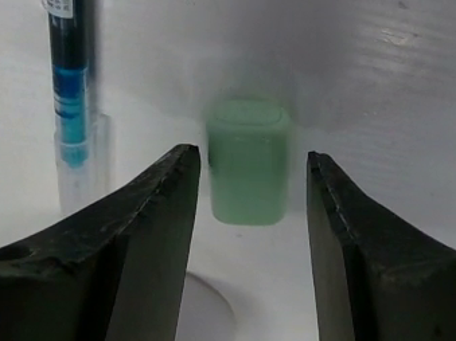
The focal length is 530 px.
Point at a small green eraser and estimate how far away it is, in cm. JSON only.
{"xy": [248, 129], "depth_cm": 14.2}
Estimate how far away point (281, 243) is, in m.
0.194
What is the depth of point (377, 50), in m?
0.143
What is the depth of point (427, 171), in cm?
16.9
